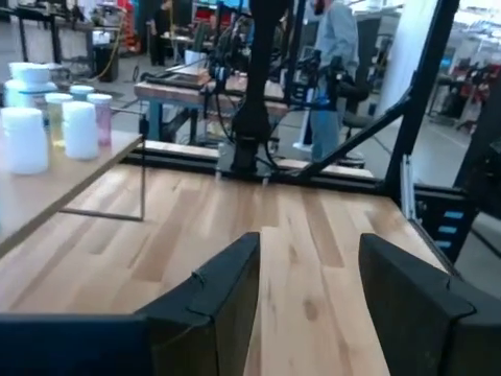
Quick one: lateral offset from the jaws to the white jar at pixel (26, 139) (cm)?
26.0 cm to the left.
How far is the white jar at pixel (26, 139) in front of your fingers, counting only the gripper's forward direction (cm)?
Approximately 22.2 cm.
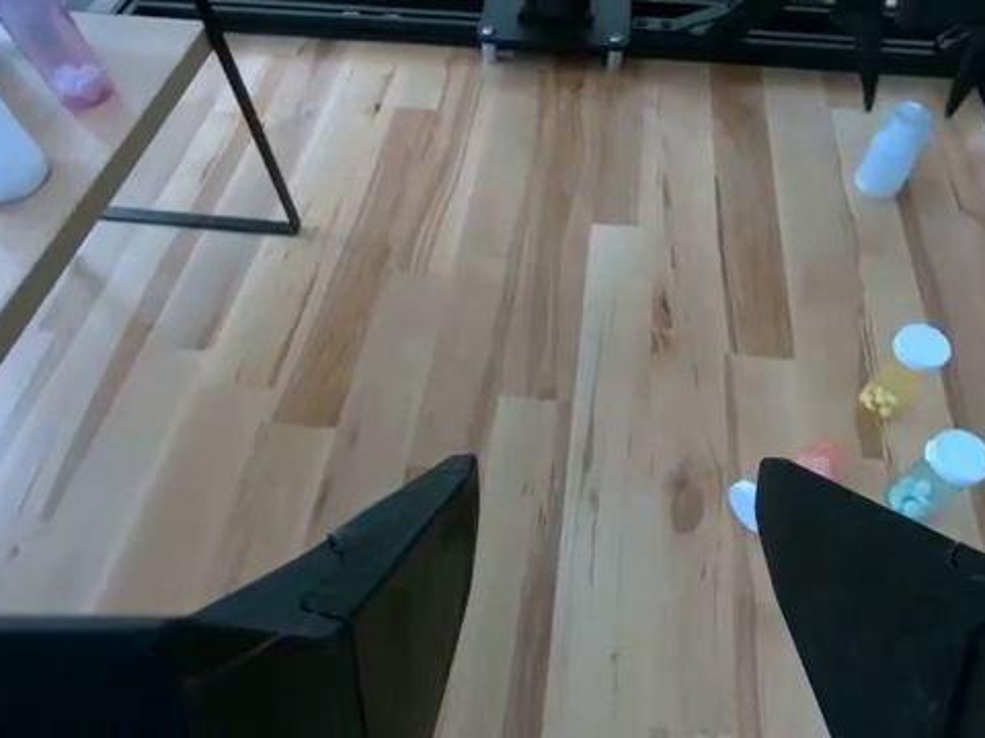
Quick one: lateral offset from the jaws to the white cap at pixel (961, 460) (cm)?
16.9 cm to the right.
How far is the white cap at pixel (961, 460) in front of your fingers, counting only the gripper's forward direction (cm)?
Approximately 17.6 cm.
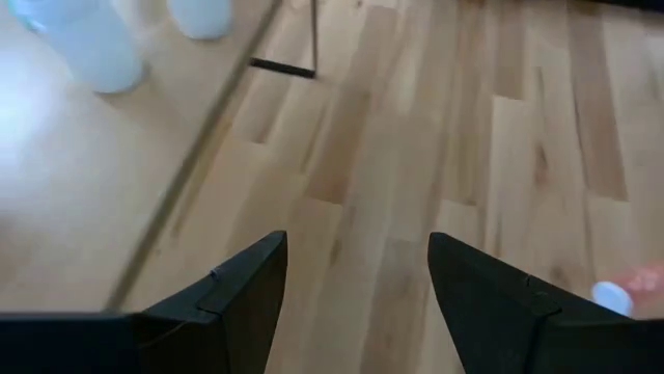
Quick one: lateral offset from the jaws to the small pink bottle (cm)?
21.8 cm to the right.
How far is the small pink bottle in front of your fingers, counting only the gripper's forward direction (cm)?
Approximately 12.3 cm.
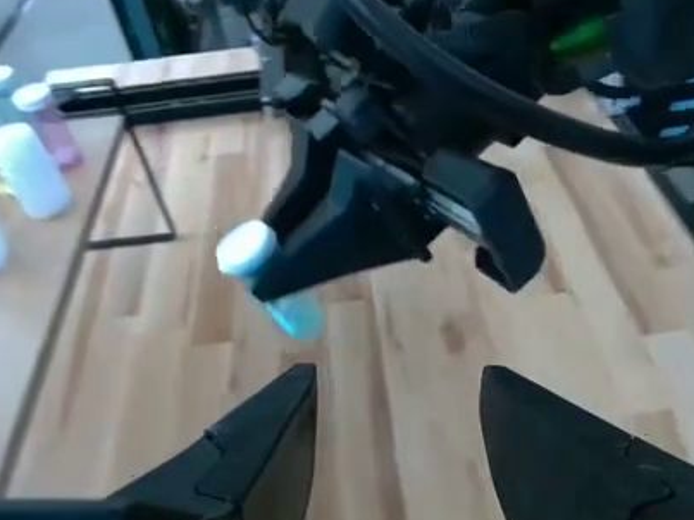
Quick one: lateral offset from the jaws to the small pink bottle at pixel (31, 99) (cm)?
24.9 cm to the left.
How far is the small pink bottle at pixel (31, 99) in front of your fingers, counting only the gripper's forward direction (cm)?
Approximately 32.9 cm.
